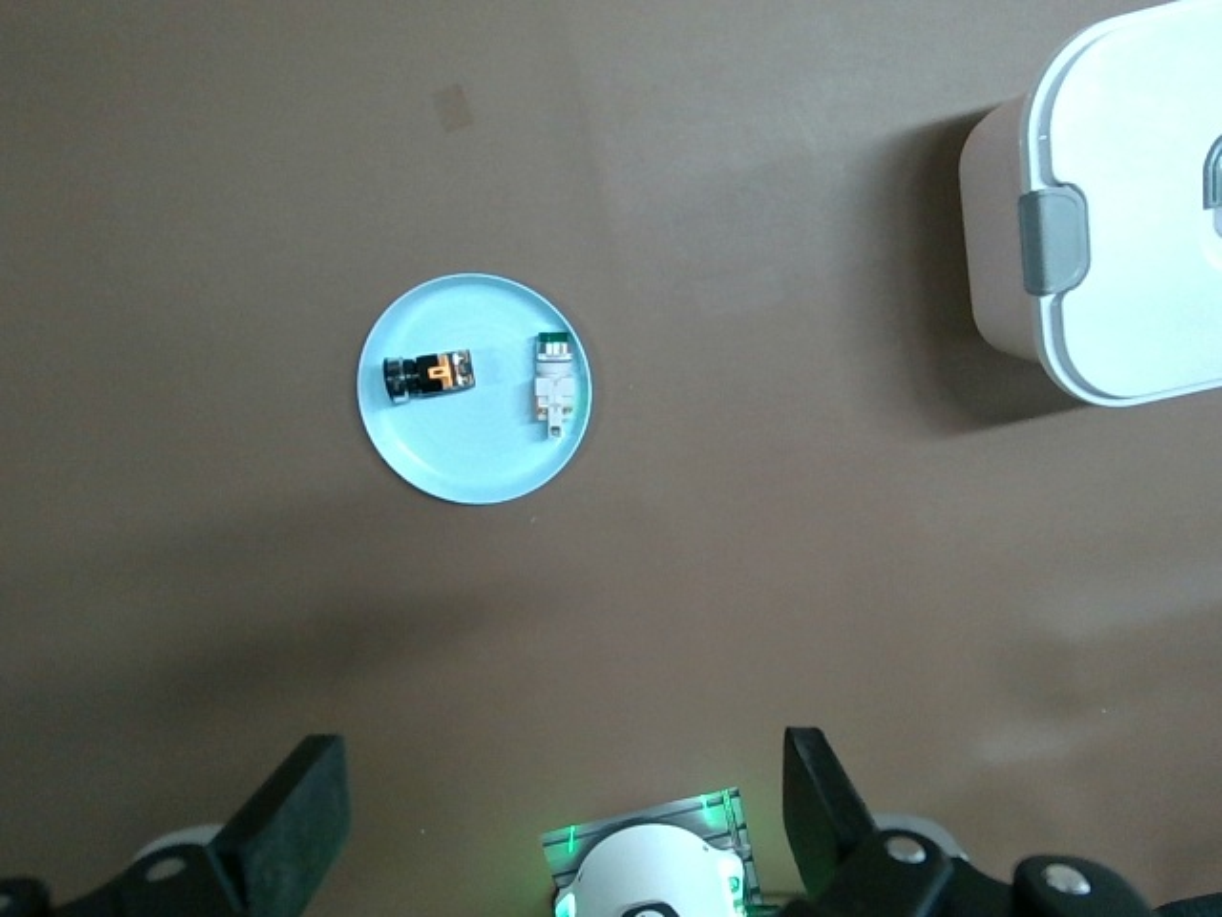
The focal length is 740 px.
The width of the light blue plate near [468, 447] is 18.6 centimeters.
